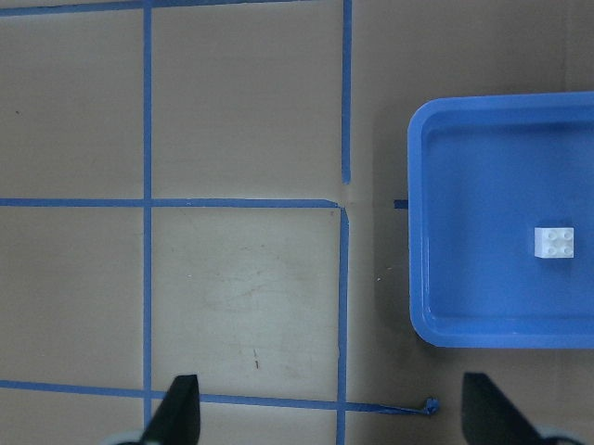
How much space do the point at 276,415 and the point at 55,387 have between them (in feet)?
0.945

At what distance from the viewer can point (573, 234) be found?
0.452 metres

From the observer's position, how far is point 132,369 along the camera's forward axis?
53.8 cm

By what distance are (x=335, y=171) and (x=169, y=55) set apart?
0.808 ft

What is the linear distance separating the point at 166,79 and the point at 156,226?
0.180 metres

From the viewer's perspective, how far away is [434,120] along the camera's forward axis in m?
0.468

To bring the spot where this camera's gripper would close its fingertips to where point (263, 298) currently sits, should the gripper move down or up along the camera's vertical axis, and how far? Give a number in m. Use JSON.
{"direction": "down", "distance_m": 0.032}

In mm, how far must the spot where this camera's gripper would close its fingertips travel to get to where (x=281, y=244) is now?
355

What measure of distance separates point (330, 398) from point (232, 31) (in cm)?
45.2

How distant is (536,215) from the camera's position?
0.475m

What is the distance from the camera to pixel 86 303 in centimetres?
54.3

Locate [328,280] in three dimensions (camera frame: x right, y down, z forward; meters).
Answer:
(0.034, 0.066, 0.506)

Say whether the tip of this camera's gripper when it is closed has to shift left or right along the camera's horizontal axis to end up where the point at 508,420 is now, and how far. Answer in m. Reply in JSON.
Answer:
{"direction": "right", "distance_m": 0.043}

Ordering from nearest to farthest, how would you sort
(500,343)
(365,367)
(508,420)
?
(508,420)
(500,343)
(365,367)

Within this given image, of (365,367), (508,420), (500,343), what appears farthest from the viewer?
(365,367)

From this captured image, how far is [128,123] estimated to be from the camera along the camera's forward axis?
530 millimetres

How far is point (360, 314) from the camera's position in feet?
1.650

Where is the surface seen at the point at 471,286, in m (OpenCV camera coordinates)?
(0.193, 0.070, 0.485)

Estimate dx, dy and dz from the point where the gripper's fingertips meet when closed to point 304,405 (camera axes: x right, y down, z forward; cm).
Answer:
(-0.6, 15.9, 35.3)

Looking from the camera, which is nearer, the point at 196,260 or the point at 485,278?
the point at 485,278

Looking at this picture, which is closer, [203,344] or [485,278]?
[485,278]

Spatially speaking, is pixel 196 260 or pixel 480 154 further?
pixel 196 260

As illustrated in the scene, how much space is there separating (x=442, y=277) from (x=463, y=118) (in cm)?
17.8

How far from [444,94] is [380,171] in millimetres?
111

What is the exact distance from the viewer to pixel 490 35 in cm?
47.7

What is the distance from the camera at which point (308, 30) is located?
50.1 cm

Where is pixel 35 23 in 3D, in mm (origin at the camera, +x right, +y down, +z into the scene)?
(-333, -254, 540)
